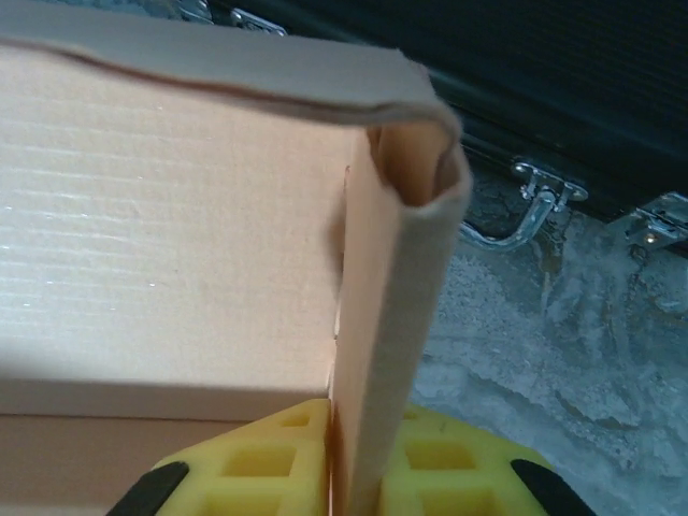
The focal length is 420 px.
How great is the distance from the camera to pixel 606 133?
16.2cm

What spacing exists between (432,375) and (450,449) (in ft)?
0.41

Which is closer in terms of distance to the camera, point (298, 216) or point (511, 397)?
point (298, 216)

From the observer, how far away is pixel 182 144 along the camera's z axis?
0.09 metres

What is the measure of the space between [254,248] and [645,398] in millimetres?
198

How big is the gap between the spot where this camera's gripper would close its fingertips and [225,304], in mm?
45

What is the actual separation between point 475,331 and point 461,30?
0.13 metres

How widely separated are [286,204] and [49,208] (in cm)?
5.7

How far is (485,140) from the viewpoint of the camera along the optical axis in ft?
0.61

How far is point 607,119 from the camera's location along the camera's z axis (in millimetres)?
161

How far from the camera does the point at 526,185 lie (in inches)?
7.34

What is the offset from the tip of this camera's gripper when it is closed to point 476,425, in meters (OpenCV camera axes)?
(0.057, 0.039, 0.092)

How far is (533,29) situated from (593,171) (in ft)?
0.21

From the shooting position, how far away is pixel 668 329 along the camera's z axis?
0.667ft

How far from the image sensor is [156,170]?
0.09 meters

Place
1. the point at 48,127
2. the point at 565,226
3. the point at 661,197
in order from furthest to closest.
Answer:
1. the point at 565,226
2. the point at 661,197
3. the point at 48,127

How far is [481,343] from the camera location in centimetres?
19.6

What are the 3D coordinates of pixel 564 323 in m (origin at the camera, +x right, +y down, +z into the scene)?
(0.106, 0.031, 0.201)

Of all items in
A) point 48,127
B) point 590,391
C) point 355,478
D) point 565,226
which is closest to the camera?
point 355,478

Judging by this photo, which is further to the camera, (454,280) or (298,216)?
(454,280)

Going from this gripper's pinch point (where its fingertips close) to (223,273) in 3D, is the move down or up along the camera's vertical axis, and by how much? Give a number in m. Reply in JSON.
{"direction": "up", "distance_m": 0.032}

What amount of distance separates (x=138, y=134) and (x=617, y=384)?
219mm

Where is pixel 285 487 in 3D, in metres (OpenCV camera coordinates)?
(-0.008, 0.032, 0.058)

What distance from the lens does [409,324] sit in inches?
1.90

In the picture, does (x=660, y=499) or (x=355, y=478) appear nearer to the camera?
(x=355, y=478)

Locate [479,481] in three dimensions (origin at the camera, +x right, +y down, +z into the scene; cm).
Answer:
(1.9, 3.2, 5.9)

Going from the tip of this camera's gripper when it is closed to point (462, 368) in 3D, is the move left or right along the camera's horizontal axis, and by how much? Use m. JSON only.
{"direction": "right", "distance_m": 0.053}
